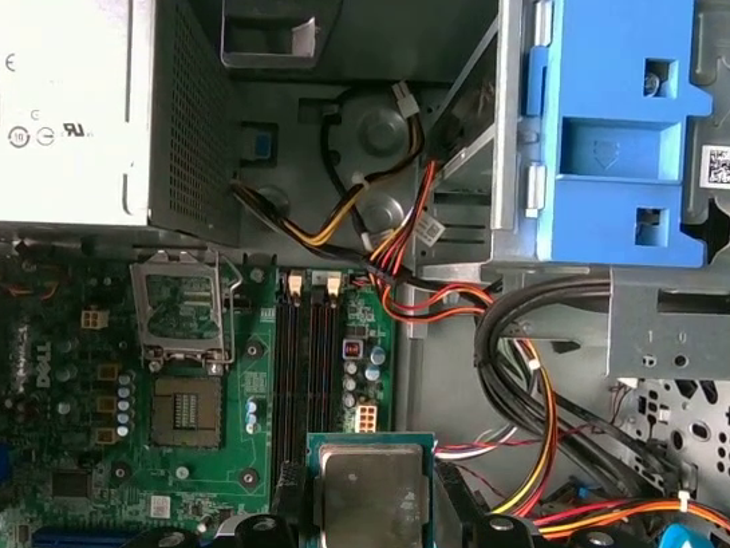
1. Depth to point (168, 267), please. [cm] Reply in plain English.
The z-distance from the camera to point (168, 267) is 27.0 centimeters.
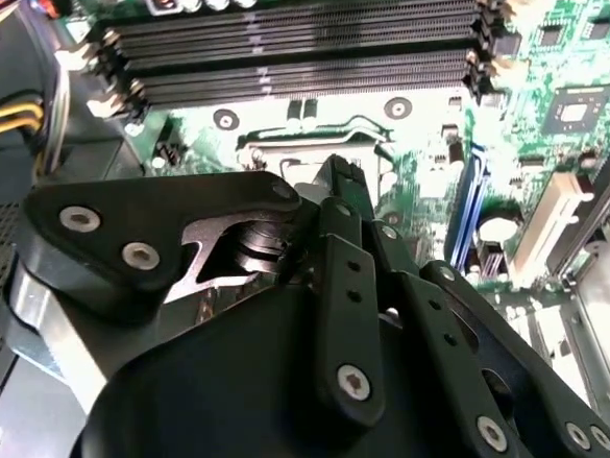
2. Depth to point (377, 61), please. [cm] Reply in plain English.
The z-distance from the camera to point (377, 61) is 14.9 centimeters.
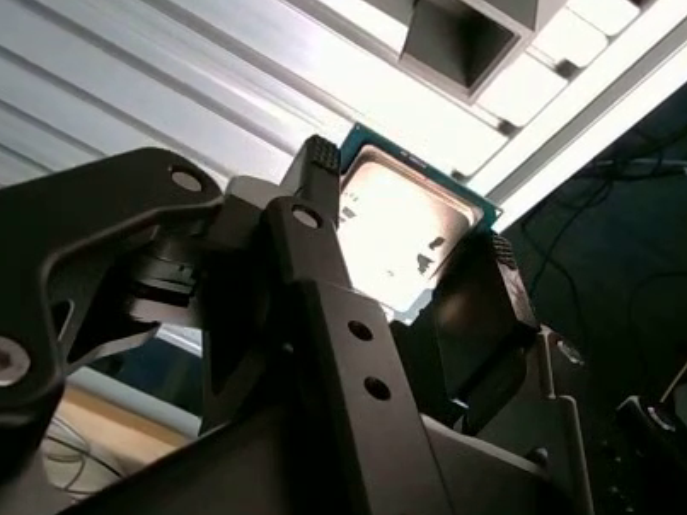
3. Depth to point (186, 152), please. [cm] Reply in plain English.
The z-distance from the camera to point (186, 152) is 37.7 centimeters.
